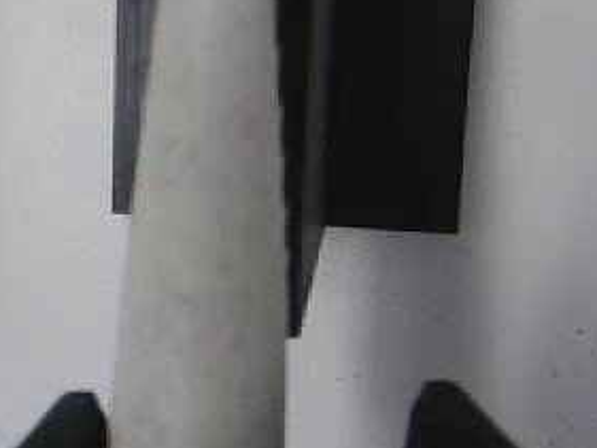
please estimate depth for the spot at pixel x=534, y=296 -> 239 millimetres.
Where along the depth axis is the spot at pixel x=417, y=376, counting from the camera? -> 243 millimetres.
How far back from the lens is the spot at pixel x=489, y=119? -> 234 millimetres.
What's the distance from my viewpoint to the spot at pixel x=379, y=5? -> 229 millimetres.
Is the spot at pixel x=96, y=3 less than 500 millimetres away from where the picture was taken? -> Yes.
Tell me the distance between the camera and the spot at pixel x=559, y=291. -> 238 millimetres.
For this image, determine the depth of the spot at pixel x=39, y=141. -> 241 millimetres.
